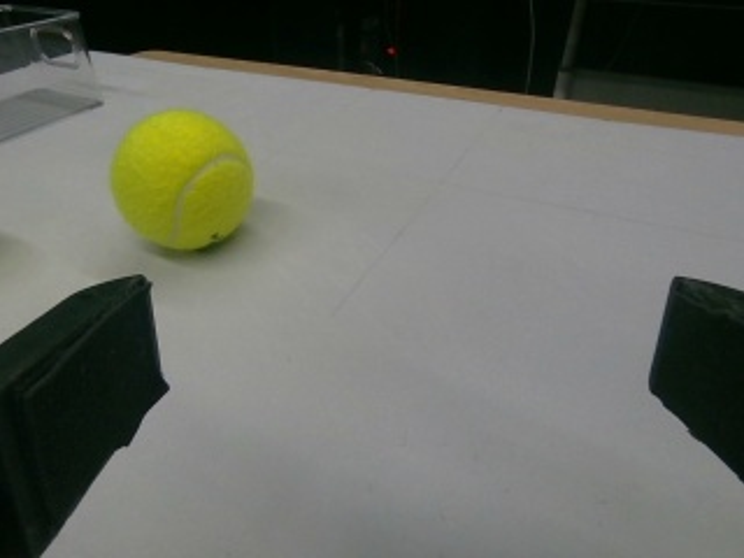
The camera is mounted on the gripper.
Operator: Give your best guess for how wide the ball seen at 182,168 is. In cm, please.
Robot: Looks like 6.1 centimetres.
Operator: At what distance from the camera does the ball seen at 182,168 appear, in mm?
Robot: It's 217 millimetres away.
